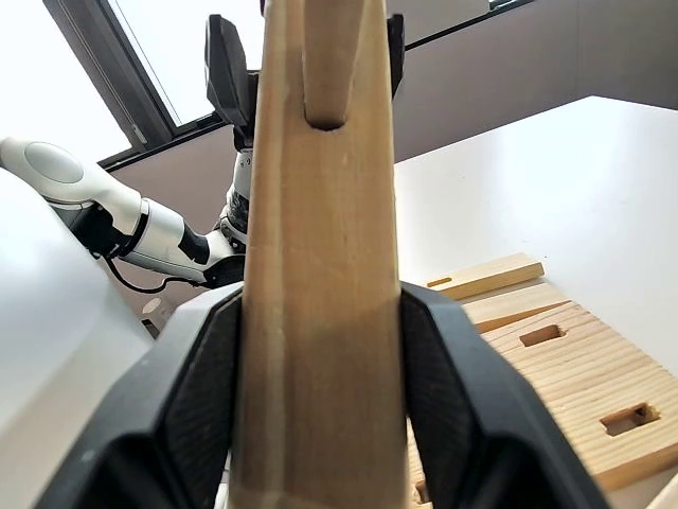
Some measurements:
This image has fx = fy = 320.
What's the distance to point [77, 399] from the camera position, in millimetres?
The depth is 189 mm.

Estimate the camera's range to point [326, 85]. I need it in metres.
0.082 m or so.

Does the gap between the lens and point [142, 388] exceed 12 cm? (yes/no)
No.

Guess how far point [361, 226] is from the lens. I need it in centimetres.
Maybe 8.9 cm.

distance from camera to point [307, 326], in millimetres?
It's about 82 mm away.

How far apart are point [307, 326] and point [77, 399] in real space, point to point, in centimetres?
Around 19.0 cm.

